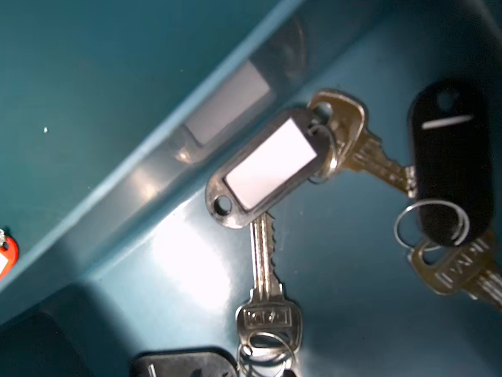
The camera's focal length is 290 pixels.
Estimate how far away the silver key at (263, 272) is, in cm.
10.6
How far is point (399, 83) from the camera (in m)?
0.090
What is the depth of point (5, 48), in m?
0.183
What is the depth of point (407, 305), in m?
0.101
